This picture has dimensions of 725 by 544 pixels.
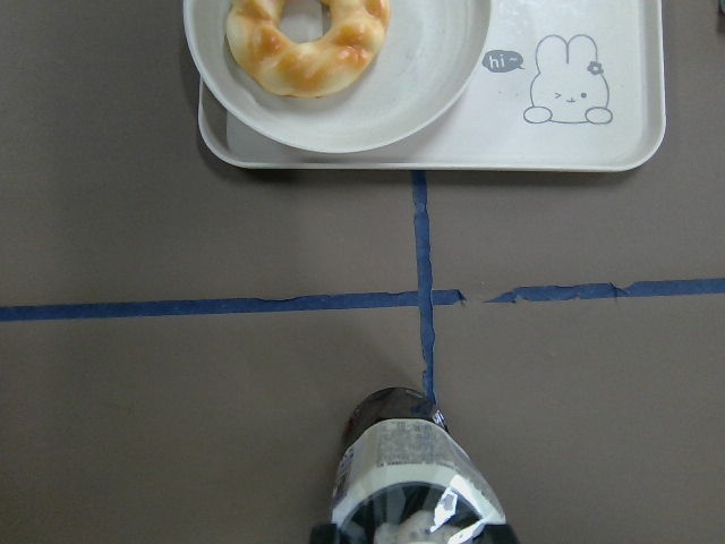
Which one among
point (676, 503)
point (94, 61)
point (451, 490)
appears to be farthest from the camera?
point (94, 61)

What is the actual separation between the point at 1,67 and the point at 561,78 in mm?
391

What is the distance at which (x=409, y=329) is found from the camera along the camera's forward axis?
34.9cm

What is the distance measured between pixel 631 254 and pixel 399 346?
0.168 metres

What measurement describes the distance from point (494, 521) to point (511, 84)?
284 millimetres

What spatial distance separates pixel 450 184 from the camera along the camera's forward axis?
356mm

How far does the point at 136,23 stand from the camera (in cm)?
36.8

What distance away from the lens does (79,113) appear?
1.192ft

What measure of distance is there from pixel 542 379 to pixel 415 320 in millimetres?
92

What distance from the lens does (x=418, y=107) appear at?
348mm

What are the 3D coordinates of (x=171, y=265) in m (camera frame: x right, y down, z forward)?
(-0.130, -0.003, 0.354)

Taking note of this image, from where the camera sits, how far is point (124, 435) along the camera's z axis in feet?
1.136

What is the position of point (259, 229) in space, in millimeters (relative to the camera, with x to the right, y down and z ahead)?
(-71, -28, 355)

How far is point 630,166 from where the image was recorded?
0.344m

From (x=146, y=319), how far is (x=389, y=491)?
0.754 ft

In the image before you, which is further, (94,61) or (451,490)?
(94,61)

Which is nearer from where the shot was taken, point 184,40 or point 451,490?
point 451,490

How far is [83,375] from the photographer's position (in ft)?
1.146

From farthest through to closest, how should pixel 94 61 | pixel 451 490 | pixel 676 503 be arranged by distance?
1. pixel 94 61
2. pixel 676 503
3. pixel 451 490

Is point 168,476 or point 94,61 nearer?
point 168,476

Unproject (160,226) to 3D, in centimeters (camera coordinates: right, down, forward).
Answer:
(-13.8, -3.0, 35.6)

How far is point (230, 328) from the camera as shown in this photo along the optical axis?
351mm

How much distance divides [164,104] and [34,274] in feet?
0.478
